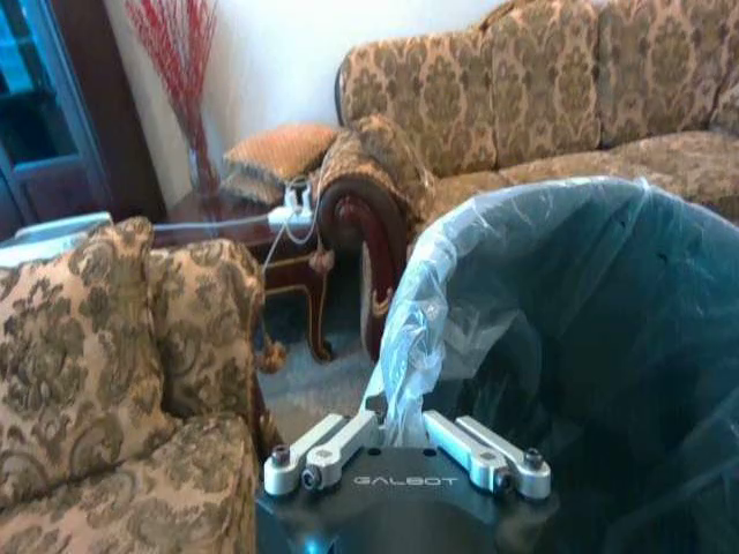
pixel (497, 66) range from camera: 1.80 meters
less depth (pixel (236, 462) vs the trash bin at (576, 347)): The trash bin at (576, 347)
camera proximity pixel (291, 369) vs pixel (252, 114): Pixel (291, 369)
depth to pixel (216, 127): 2.10 meters
